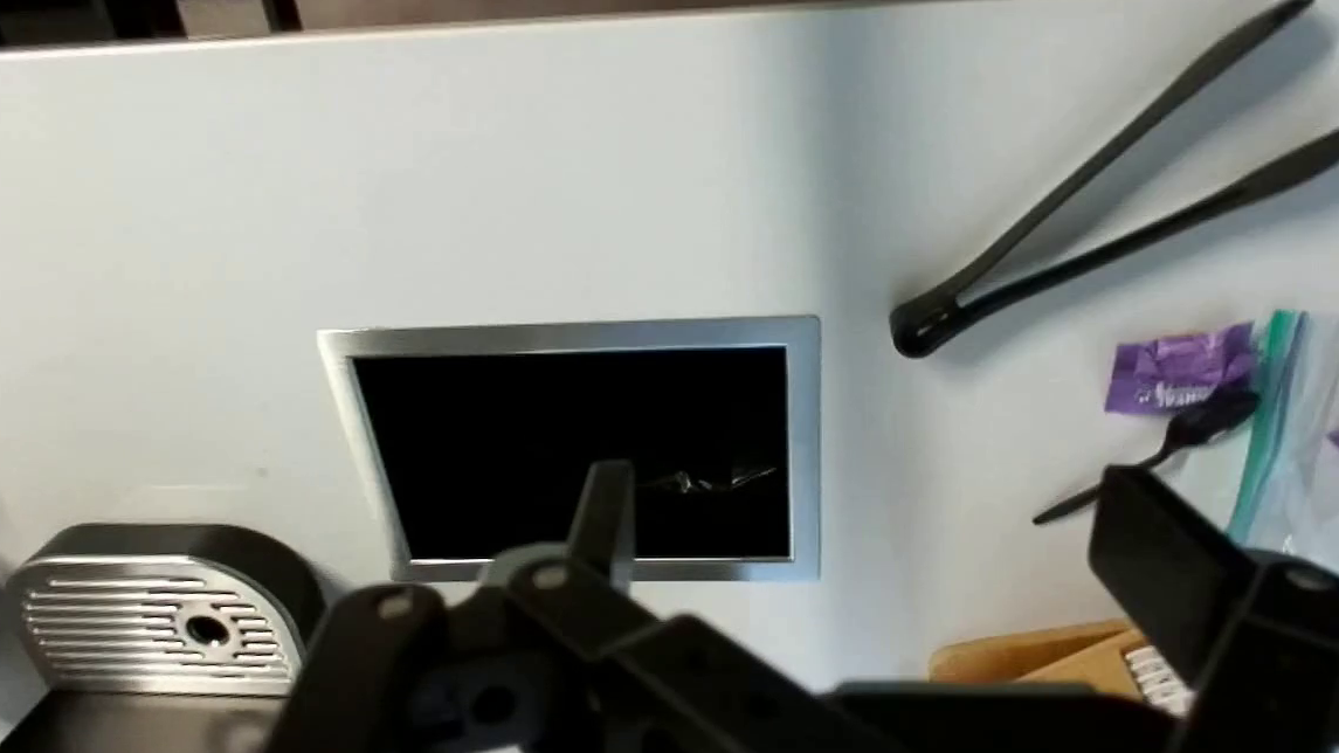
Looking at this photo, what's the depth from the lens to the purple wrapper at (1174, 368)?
approximately 17.7 inches
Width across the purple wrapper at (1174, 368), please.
approximately 1.5 inches
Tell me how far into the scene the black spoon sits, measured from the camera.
approximately 18.0 inches
